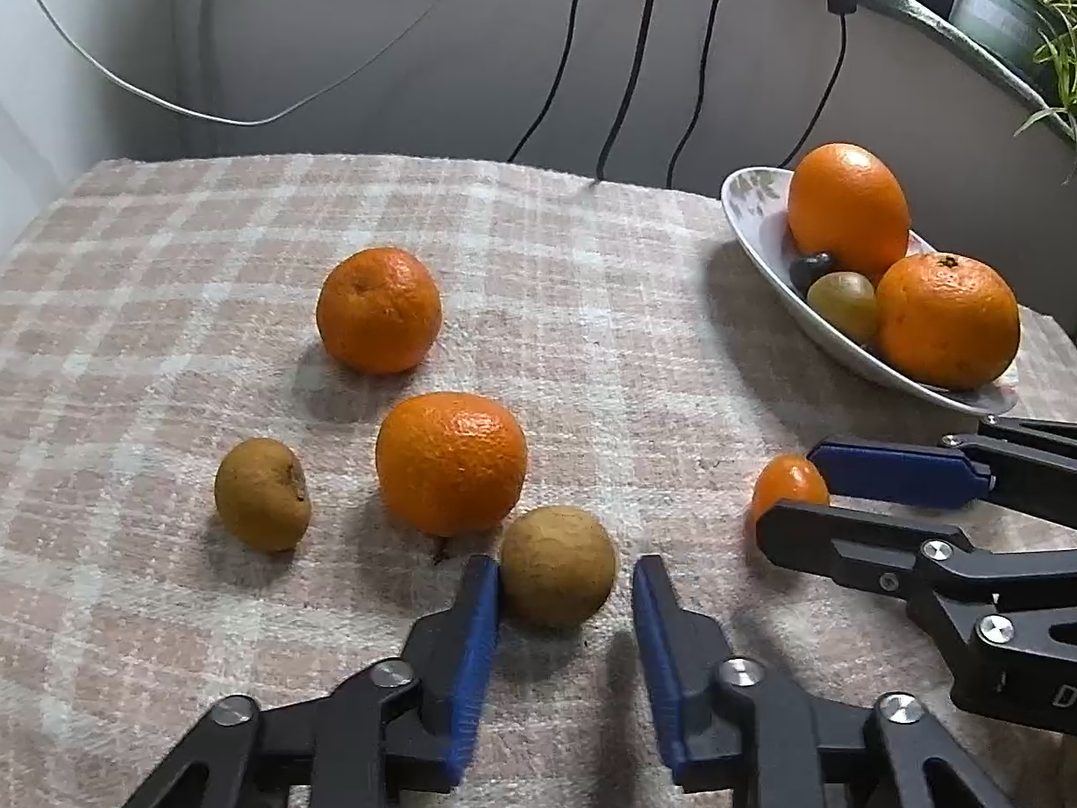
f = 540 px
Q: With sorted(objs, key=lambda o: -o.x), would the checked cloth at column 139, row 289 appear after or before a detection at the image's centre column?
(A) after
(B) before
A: (A) after
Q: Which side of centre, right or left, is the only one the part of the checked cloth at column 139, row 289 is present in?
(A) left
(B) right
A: (A) left
